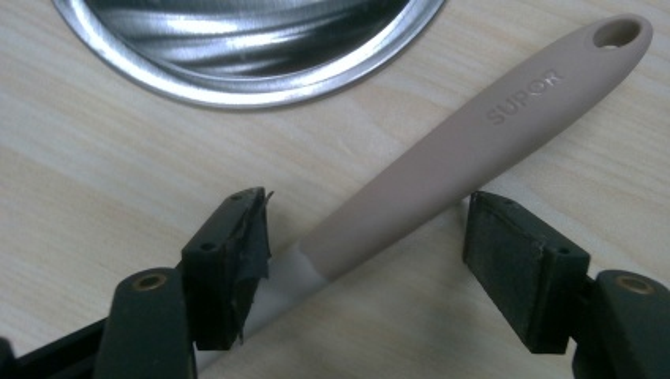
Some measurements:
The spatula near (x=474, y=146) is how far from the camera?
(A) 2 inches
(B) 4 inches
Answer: (B) 4 inches
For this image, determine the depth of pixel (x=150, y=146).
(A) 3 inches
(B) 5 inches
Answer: (B) 5 inches
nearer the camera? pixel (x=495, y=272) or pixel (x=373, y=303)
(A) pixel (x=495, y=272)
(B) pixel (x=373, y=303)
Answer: (A) pixel (x=495, y=272)
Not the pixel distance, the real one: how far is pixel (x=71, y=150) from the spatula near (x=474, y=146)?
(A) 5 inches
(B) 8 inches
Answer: (A) 5 inches
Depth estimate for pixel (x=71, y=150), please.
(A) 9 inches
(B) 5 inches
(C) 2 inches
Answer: (B) 5 inches
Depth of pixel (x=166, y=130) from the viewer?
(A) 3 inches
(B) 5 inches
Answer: (B) 5 inches
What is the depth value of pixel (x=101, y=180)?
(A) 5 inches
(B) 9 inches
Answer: (A) 5 inches
